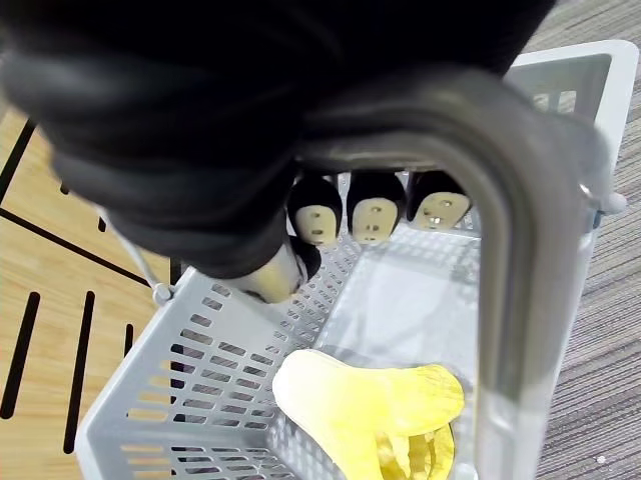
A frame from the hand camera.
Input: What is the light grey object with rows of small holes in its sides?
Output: It is a basket.
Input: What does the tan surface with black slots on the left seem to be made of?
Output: Wood
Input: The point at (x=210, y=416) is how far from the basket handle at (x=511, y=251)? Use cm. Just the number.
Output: 29.4
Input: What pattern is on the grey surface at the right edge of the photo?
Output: Thin stripes
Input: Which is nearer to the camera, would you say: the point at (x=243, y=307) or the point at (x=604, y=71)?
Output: point at (x=604, y=71)
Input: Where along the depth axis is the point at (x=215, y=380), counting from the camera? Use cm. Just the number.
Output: 27.3
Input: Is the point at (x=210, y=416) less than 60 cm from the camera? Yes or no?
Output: yes
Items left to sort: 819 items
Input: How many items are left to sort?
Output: There are 819 items left to sort.
